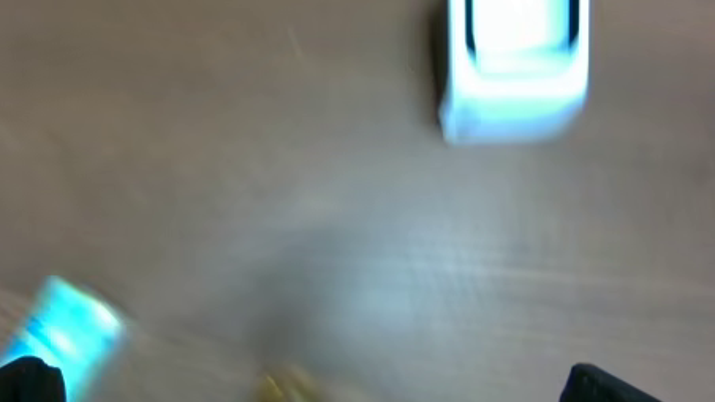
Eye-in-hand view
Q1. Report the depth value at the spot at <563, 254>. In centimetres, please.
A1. 38.6 cm

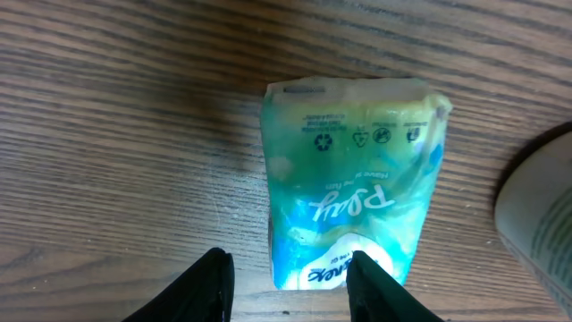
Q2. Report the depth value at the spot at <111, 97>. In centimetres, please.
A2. 10.0 cm

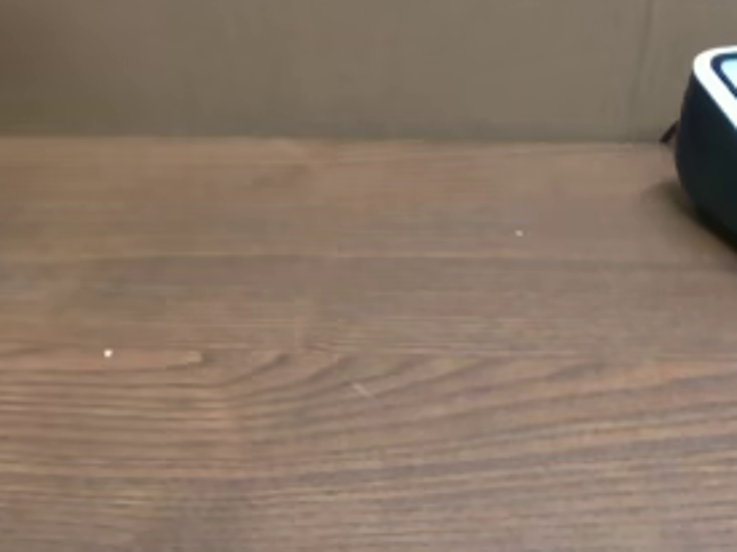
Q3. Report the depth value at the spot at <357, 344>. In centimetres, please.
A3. 41.1 cm

